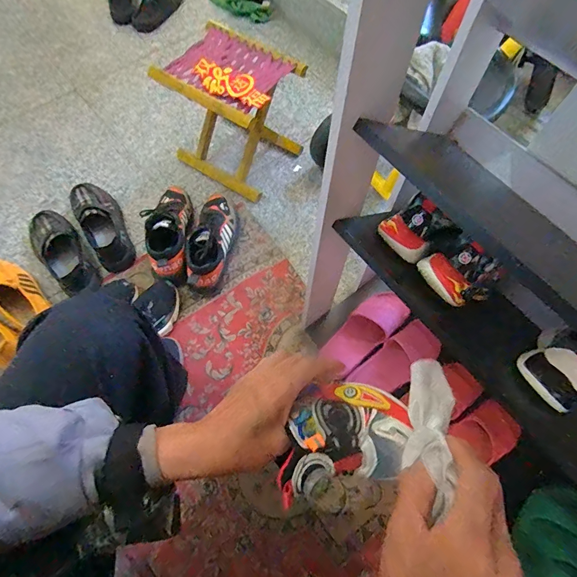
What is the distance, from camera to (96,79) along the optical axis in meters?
1.178

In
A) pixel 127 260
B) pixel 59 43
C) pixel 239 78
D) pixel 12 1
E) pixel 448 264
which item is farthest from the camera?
pixel 12 1

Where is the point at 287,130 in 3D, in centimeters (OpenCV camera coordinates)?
(-0.4, -46.9, 111.1)

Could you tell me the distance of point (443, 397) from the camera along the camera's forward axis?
30.4 cm

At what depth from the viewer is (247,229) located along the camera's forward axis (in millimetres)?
948

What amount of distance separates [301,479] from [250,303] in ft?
1.843

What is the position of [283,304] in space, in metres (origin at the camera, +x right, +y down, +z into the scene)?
(-0.010, 0.036, 0.847)

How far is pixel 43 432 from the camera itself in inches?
11.13

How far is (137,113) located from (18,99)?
36.3 centimetres

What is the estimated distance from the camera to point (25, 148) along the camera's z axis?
3.390ft

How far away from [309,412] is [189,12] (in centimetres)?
156.6

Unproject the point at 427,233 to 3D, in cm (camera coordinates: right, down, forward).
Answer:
(17.9, -7.1, 48.0)

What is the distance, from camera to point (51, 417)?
294 mm

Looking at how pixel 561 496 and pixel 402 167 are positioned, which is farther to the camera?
pixel 561 496

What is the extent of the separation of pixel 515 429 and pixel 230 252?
0.713 m

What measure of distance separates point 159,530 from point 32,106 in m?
1.275

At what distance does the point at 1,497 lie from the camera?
0.872 feet

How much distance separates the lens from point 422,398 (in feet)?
0.961

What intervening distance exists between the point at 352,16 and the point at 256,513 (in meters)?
0.773

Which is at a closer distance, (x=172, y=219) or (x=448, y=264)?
(x=448, y=264)

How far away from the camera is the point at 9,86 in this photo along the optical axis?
1.185 m

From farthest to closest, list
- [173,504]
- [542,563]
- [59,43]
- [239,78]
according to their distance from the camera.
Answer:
[59,43], [239,78], [542,563], [173,504]

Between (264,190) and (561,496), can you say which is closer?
(561,496)
